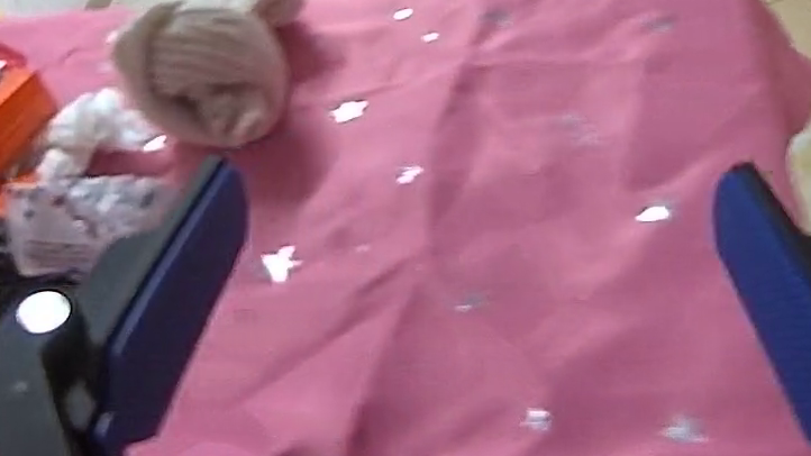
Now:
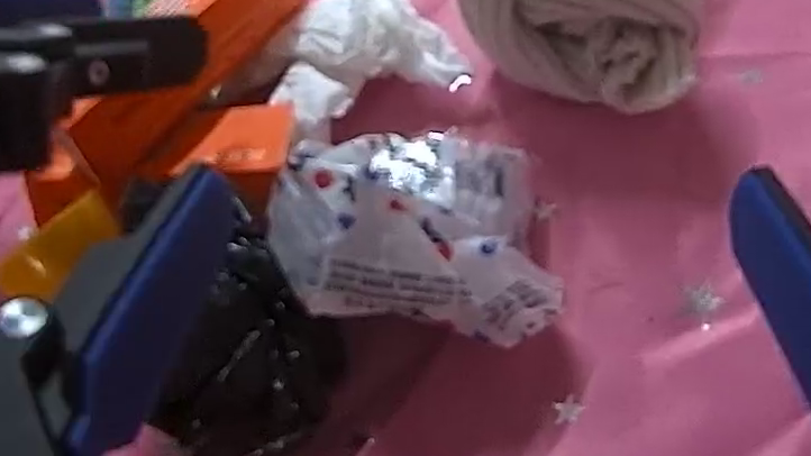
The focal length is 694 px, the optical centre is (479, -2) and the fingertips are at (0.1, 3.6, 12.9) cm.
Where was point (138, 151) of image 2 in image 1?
out of view
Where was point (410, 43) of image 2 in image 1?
[114, 125]
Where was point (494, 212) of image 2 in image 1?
[140, 217]
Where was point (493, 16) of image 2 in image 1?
[142, 96]
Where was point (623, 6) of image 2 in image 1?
[206, 74]
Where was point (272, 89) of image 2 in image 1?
[36, 167]
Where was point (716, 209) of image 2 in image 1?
[297, 203]
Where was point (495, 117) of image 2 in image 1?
[174, 165]
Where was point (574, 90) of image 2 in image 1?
[204, 138]
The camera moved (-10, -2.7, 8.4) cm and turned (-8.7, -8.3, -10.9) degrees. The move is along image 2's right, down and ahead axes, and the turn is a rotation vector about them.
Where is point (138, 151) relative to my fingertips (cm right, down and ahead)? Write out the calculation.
Match in image 1: out of view, so can't triangulate
Depth ~ 17.1 cm
Right of the camera ~ -9.4 cm
Down from the camera ~ 4.2 cm
Offset = (right, down, depth) - fingertips = (-9.4, 4.2, 17.1) - (0.1, 3.6, 12.9) = (-9.5, 0.6, 4.2) cm
Between the fingers? no
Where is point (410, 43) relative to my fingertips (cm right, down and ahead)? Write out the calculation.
Match in image 1: (114, 125)
Lens distortion: too large to triangulate
Depth ~ 20.3 cm
Right of the camera = (x - centre x) * depth / focal length = (410 - 479) * 20.3 / 694 = -2.0 cm
Down from the camera = (y - centre y) * depth / focal length = (43 - (-2)) * 20.3 / 694 = 1.3 cm
Offset = (right, down, depth) - fingertips = (-2.0, 1.3, 20.3) - (0.1, 3.6, 12.9) = (-2.1, -2.3, 7.4) cm
Between the fingers? no
